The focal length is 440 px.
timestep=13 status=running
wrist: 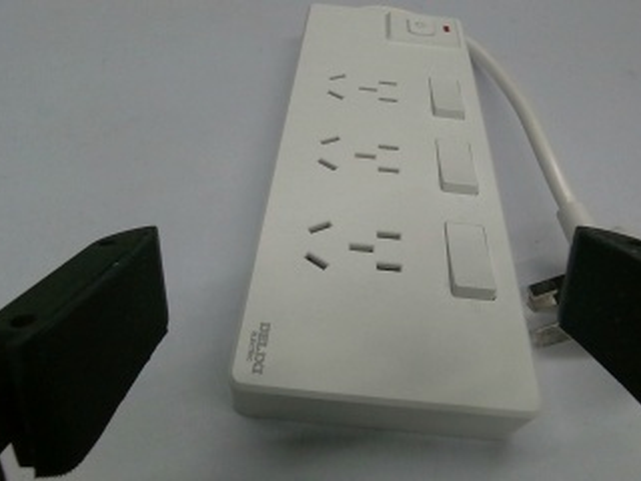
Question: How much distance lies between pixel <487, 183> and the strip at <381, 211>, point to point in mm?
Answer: Looks like 45 mm.

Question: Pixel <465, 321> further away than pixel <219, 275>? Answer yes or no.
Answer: no

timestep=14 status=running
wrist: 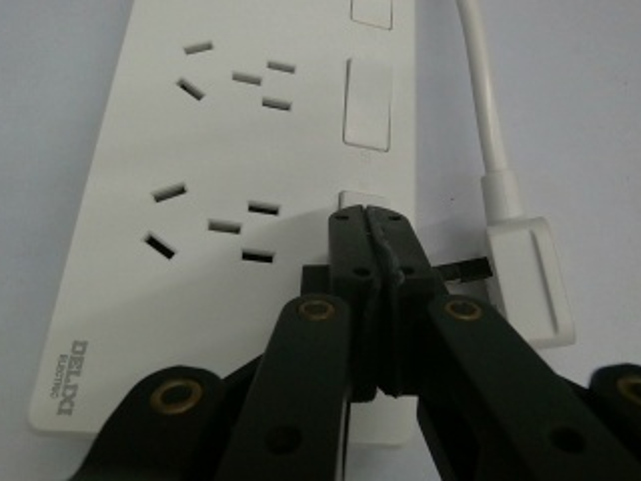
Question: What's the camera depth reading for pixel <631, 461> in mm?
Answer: 46 mm from the camera.

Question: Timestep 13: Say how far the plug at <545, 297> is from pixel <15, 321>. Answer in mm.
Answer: Close to 151 mm.

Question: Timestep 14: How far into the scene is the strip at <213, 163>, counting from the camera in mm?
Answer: About 114 mm from the camera.

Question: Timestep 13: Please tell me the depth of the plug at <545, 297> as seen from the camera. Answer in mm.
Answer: Roughly 150 mm.

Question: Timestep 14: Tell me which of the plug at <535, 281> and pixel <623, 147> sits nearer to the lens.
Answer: Looks like the plug at <535, 281>.

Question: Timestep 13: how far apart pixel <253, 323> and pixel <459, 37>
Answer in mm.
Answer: 192 mm or so.

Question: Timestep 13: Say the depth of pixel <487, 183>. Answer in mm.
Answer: Roughly 165 mm.

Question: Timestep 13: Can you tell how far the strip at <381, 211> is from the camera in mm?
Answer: 155 mm from the camera.

